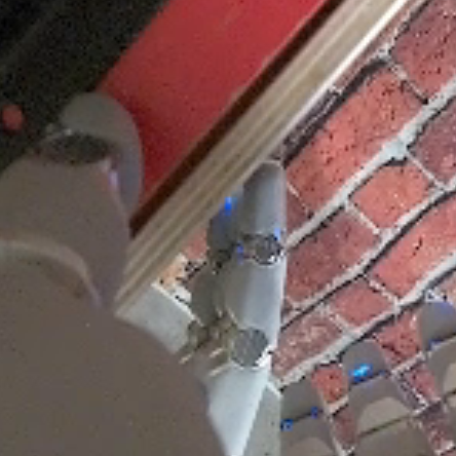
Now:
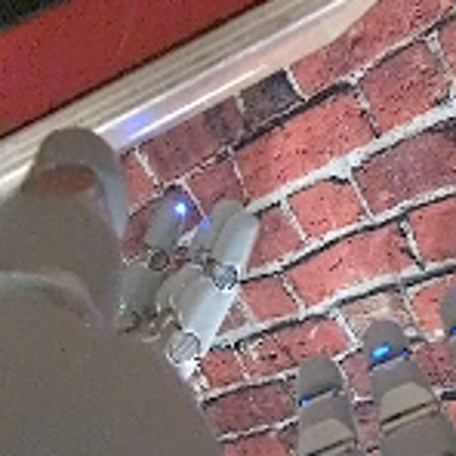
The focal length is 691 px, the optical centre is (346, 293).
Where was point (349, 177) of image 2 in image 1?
[407, 155]
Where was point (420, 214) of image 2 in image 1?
out of view
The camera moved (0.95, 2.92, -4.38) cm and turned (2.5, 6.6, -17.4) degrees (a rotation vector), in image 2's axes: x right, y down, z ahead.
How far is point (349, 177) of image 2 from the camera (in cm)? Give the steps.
In image 1: (407, 155)
Lens distortion: small, but non-square pixels can throw off triangulation
Depth: about 73.5 cm
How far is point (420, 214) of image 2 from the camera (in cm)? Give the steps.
In image 1: out of view, so can't triangulate
Depth: about 71.5 cm
